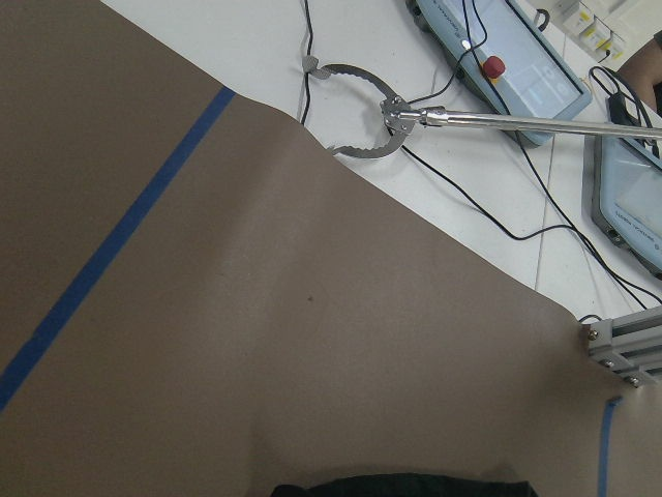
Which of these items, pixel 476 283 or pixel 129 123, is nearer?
pixel 129 123

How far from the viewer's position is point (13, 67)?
0.285 metres

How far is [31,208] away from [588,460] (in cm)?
42.7

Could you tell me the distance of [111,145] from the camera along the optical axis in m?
0.295

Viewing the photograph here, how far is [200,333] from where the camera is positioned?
0.908ft

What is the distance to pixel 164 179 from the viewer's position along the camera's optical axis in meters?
0.303

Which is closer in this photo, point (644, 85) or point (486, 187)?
point (486, 187)

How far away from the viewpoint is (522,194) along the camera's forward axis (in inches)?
25.63

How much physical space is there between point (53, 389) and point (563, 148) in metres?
0.744

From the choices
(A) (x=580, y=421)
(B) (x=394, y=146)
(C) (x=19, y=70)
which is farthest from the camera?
(B) (x=394, y=146)

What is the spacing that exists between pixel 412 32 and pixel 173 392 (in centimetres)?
59.5

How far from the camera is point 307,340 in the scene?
0.306 meters

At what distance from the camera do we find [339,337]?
0.318m

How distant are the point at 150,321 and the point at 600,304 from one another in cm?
58.5

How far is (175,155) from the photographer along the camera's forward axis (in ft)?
1.026

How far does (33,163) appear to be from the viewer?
270mm

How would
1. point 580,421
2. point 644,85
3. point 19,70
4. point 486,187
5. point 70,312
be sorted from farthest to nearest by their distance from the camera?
point 644,85, point 486,187, point 580,421, point 19,70, point 70,312

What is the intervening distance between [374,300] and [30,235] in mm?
214

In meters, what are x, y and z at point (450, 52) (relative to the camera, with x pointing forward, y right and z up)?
(0.661, 0.163, 0.273)

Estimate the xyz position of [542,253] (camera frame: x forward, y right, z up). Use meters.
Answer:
(0.621, 0.272, -0.002)

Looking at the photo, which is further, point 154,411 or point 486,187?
point 486,187

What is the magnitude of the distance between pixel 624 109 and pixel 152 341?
2.945 ft

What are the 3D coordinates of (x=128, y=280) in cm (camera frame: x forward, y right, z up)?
(27.0, -11.4, -1.6)
